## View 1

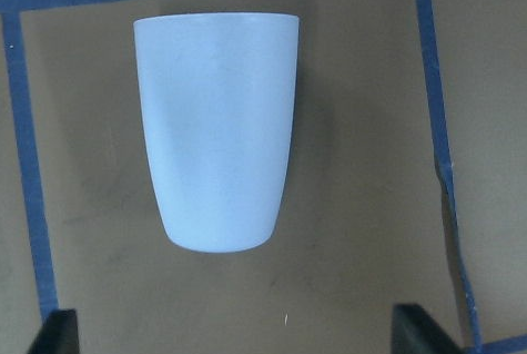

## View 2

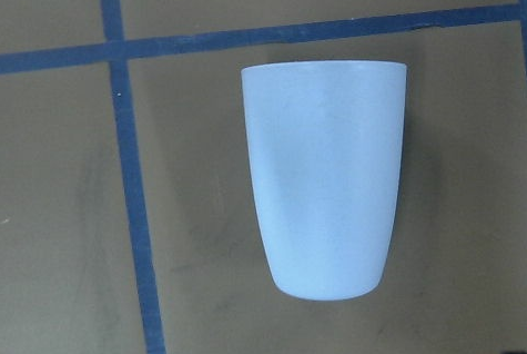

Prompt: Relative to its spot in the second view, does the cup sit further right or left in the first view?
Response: left

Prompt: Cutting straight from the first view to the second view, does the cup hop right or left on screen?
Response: right

